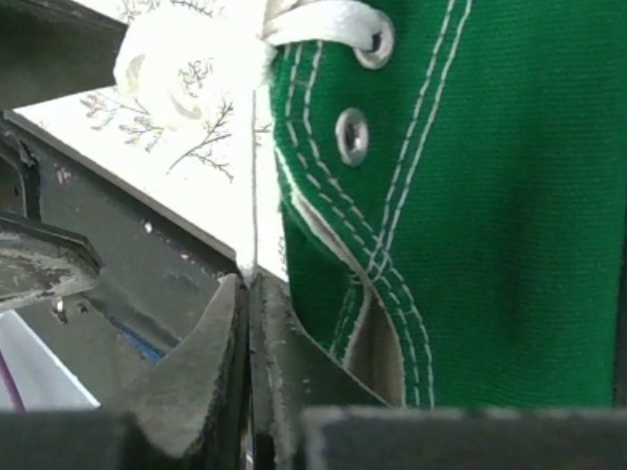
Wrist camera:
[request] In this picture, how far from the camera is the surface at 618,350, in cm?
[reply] 12.6
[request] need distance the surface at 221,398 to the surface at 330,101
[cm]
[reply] 5.5
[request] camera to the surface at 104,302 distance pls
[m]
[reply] 0.330
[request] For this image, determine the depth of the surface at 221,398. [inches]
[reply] 3.3
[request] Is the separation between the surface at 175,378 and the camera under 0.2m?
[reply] Yes.
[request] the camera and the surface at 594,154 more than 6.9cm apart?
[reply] Yes.
